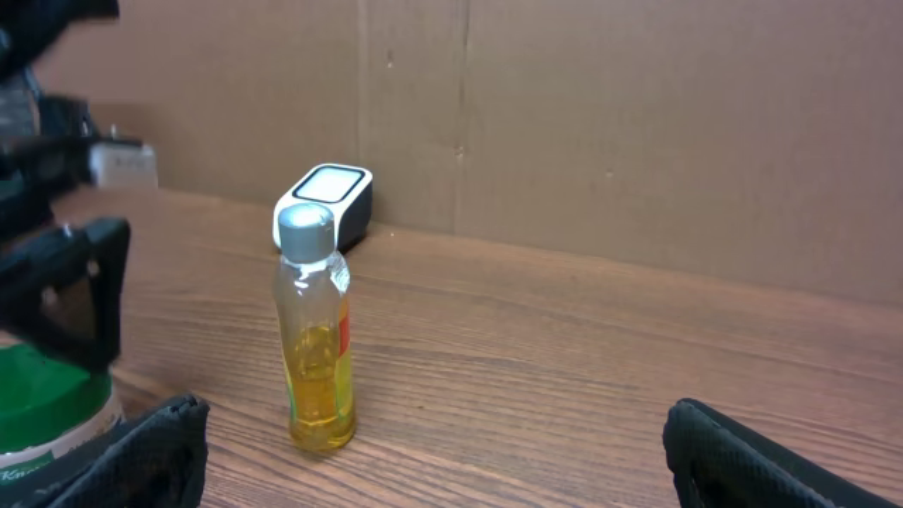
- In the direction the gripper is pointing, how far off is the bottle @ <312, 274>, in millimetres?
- Around 162 millimetres forward.
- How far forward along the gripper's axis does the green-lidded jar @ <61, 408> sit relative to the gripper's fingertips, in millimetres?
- Approx. 102 millimetres.
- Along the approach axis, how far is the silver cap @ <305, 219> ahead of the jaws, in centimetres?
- 17 centimetres ahead.
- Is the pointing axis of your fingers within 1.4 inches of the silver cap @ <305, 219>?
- No
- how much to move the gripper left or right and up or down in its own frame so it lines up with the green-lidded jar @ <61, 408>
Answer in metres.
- It's 0.20 metres left and 0.10 metres down in the gripper's frame.
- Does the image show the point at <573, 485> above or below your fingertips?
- The point at <573, 485> appears below the fingertips in the image.
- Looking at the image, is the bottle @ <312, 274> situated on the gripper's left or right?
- Left.
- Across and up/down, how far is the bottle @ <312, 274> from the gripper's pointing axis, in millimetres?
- To center the bottle @ <312, 274> on the tool axis, the gripper moves 78 millimetres left and 50 millimetres down.
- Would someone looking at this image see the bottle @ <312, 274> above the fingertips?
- Yes.
